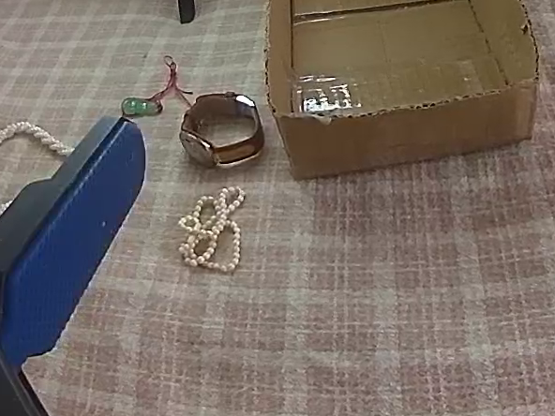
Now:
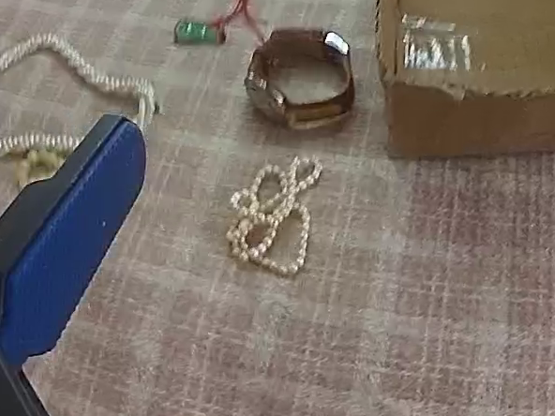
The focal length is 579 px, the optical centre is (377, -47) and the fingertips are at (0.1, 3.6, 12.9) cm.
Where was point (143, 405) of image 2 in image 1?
[131, 383]
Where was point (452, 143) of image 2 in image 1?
[336, 161]
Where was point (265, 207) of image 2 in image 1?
[206, 225]
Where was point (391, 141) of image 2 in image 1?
[292, 167]
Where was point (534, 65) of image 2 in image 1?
[399, 98]
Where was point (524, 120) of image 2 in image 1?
[381, 134]
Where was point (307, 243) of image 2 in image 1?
[239, 247]
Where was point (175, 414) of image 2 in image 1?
[157, 387]
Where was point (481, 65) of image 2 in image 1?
[357, 103]
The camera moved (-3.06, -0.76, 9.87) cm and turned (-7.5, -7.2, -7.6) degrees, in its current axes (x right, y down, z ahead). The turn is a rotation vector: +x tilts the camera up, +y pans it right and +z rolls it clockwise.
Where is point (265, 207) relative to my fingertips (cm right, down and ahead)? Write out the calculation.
In image 1: (206, 225)
Lens distortion: too large to triangulate
Depth ≈ 25.5 cm
Right of the camera ≈ -5.3 cm
Down from the camera ≈ 12.2 cm
Offset = (right, down, depth) - fingertips = (-5.3, 12.2, 25.5) - (0.1, 3.6, 12.9) = (-5.4, 8.6, 12.6) cm
Would closing now pinch that exact spot? no
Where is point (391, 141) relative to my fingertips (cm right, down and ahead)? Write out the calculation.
In image 1: (292, 167)
Lens distortion: too large to triangulate
Depth ≈ 26.7 cm
Right of the camera ≈ 0.7 cm
Down from the camera ≈ 9.0 cm
Offset = (right, down, depth) - fingertips = (0.7, 9.0, 26.7) - (0.1, 3.6, 12.9) = (0.6, 5.4, 13.8) cm
Would closing now pinch that exact spot? no
